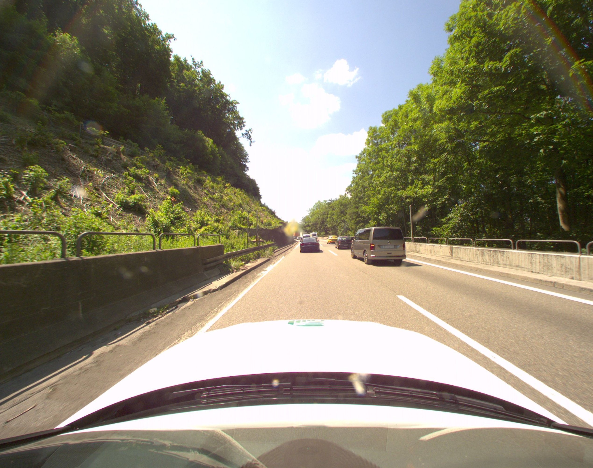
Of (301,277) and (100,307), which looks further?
(301,277)

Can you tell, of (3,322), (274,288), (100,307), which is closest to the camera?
(3,322)

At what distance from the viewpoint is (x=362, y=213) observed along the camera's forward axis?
51.6 metres

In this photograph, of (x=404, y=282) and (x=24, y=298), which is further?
(x=404, y=282)

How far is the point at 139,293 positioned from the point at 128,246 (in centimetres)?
570

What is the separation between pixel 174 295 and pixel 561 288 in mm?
10228

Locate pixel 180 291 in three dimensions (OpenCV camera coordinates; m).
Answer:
(-2.93, 1.44, 5.85)

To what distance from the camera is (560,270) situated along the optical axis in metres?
6.74

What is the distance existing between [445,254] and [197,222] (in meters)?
17.8

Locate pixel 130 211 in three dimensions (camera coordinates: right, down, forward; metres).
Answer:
(-10.65, -1.43, 14.95)

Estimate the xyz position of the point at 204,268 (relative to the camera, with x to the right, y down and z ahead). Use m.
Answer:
(-3.12, 1.15, 7.80)

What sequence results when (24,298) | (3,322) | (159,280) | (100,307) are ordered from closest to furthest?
(3,322)
(24,298)
(100,307)
(159,280)

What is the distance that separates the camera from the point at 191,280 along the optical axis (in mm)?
6635

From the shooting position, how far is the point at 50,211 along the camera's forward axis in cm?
938

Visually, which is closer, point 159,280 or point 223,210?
point 159,280

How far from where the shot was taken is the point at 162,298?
16.9 feet

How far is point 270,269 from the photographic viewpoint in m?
10.9

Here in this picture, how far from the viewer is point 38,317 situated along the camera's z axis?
116 inches

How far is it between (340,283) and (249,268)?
15.5ft

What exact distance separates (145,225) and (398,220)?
28.5 metres

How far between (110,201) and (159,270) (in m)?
13.3

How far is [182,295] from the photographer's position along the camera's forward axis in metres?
5.78

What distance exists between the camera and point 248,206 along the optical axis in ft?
141
